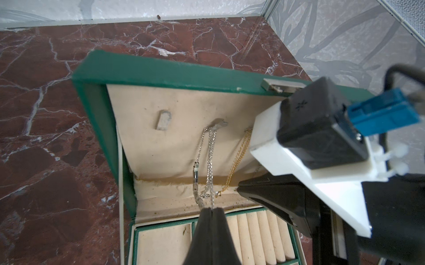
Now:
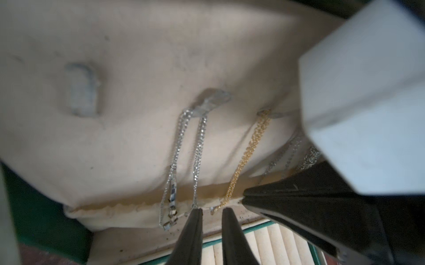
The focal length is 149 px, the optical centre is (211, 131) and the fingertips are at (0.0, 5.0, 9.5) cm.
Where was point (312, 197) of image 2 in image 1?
[276, 185]
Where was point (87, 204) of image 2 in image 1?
[143, 178]
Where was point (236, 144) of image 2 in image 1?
[232, 149]
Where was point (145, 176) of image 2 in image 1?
[177, 164]
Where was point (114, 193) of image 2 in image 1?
[158, 173]
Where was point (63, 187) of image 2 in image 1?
[137, 164]
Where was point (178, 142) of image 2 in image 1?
[199, 145]
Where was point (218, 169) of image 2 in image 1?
[221, 165]
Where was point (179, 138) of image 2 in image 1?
[200, 143]
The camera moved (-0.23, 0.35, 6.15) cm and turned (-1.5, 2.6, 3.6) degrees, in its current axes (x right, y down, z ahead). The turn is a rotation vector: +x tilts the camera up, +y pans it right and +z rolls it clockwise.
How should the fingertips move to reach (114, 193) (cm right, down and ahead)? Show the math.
In image 1: (158, 173)
Lens distortion: small
Without the rotation = (158, 173) rotated by (1.5, -2.6, -3.6) degrees = (153, 173)
Parallax in x = 153 − 114 = 39 px
Pixels from centre = 153 − 211 = -58 px
Depth = (focal length × move right − pixels from centre × move ahead) ÷ parallax = (149 × (-0.23) − (-58) × 6.15) ÷ 39 = (-34.27 − (-356.7)) ÷ 39 = 322.43 ÷ 39 = 8.3 cm
Right of the camera ≈ -5.4 cm
Down from the camera ≈ 3.2 cm
Offset = (right, down, depth) − fingertips = (-5.4, 3.2, 8.3) − (0.0, 5.0, 9.5) = (-5.4, -1.8, -1.2) cm
Would closing now pinch that exact spot? no
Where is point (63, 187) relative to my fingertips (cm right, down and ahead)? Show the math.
In image 1: (137, 164)
Lens distortion: small
Without the rotation = (137, 164) rotated by (1.5, -2.6, -3.6) degrees = (131, 166)
Parallax in x = 131 − 63 = 68 px
Pixels from centre = 131 − 211 = -80 px
Depth = (focal length × move right − pixels from centre × move ahead) ÷ parallax = (149 × (-0.23) − (-80) × 6.15) ÷ 68 = (-34.27 − (-492)) ÷ 68 = 457.73 ÷ 68 = 6.7 cm
Right of the camera = (x − centre x) × depth ÷ focal length = (63 − 211) × 6.7 ÷ 149 = -6.7 cm
Down from the camera = (y − centre y) × depth ÷ focal length = (187 − 131) × 6.7 ÷ 149 = 2.5 cm
Offset = (right, down, depth) − fingertips = (-6.7, 2.5, 6.7) − (0.0, 5.0, 9.5) = (-6.7, -2.5, -2.8) cm
Would closing now pinch that exact spot? no
